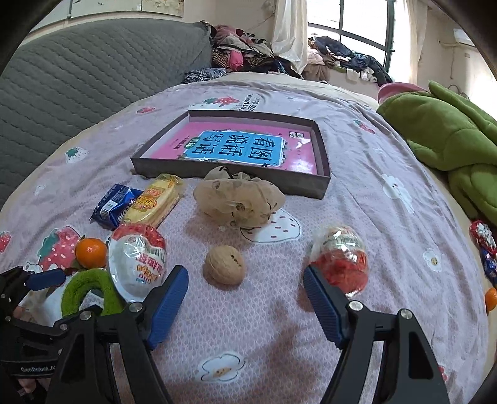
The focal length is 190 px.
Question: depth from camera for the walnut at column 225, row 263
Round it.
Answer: 0.14 m

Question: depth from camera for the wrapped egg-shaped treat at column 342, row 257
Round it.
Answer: 0.13 m

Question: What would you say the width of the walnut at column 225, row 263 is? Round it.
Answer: 0.03 m

